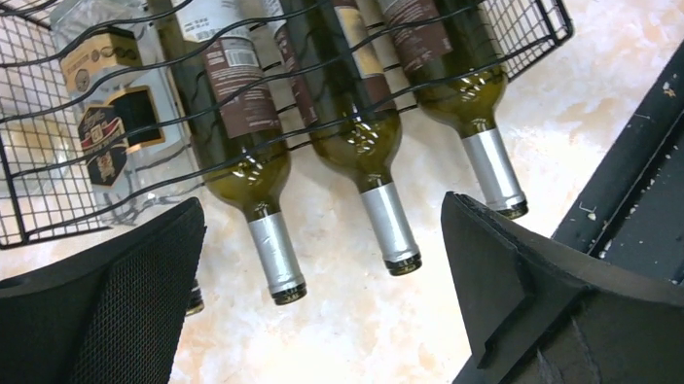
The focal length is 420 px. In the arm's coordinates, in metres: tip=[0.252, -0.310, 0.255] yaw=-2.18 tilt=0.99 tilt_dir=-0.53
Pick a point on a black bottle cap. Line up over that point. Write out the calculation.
Black bottle cap: pixel (399, 267)
Going straight down, the gripper lands at: (357, 201)
Offset right in the picture ≈ 0.034 m
Offset up in the picture ≈ -0.050 m
Picture right, in the arm's axes = (cos(yaw), sin(yaw)) = (cos(-2.18), sin(-2.18)) = (-0.572, -0.820)
Picture up, in the arm's axes = (-sin(yaw), cos(yaw)) = (0.820, -0.572)
Move = offset right × picture right + offset up × picture up = 0.034 × (-0.572, -0.820) + (-0.050) × (0.820, -0.572) = (-0.060, 0.001) m
New position = tip + move = (0.252, -0.310) + (-0.060, 0.001) = (0.192, -0.309) m
Distance to move = √((-0.060)² + 0.001²) = 0.060 m
Already lined up (within 0.02 m)? 0.060 ≥ 0.02, so no
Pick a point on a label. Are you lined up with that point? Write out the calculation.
Label: pixel (107, 51)
Going straight down, the gripper lands at: (357, 201)
Offset right in the picture ≈ -0.194 m
Offset up in the picture ≈ 0.117 m
Picture right, in the arm's axes = (cos(yaw), sin(yaw)) = (cos(-2.18), sin(-2.18)) = (-0.572, -0.820)
Picture up, in the arm's axes = (-sin(yaw), cos(yaw)) = (0.820, -0.572)
Move = offset right × picture right + offset up × picture up = -0.194 × (-0.572, -0.820) + 0.117 × (0.820, -0.572) = (0.207, 0.092) m
New position = tip + move = (0.252, -0.310) + (0.207, 0.092) = (0.459, -0.218) m
Distance to move = √(0.207² + 0.092²) = 0.227 m
Lined up (within 0.02 m)? 0.227 ≥ 0.02, so no
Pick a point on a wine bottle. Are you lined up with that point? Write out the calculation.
Wine bottle: pixel (337, 91)
Going straight down, the gripper lands at: (357, 201)
Offset right in the picture ≈ -0.011 m
Offset up in the picture ≈ 0.081 m
Picture right, in the arm's axes = (cos(yaw), sin(yaw)) = (cos(-2.18), sin(-2.18)) = (-0.572, -0.820)
Picture up, in the arm's axes = (-sin(yaw), cos(yaw)) = (0.820, -0.572)
Move = offset right × picture right + offset up × picture up = -0.011 × (-0.572, -0.820) + 0.081 × (0.820, -0.572) = (0.073, -0.037) m
New position = tip + move = (0.252, -0.310) + (0.073, -0.037) = (0.325, -0.347) m
Distance to move = √(0.073² + (-0.037)²) = 0.082 m
Lined up (within 0.02 m)? 0.082 ≥ 0.02, so no
